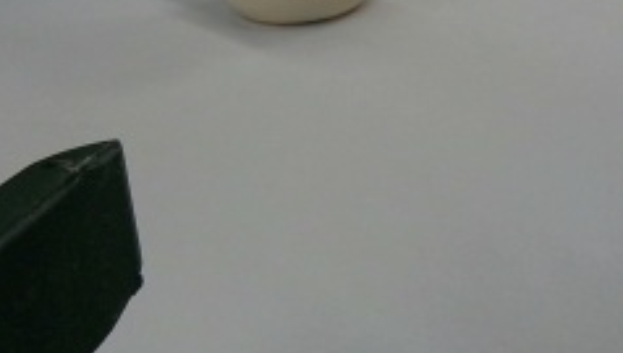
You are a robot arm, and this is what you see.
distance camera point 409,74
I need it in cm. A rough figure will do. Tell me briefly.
Close to 30cm.
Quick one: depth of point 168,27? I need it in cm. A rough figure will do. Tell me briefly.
Approximately 39cm.
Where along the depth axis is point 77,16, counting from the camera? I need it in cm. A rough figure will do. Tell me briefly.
Depth: 42cm.
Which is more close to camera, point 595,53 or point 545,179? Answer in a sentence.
The closer one is point 545,179.
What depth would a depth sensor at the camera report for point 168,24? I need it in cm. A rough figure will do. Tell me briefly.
About 40cm from the camera.
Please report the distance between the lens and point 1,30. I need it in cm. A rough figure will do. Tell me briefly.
Estimated at 41cm.
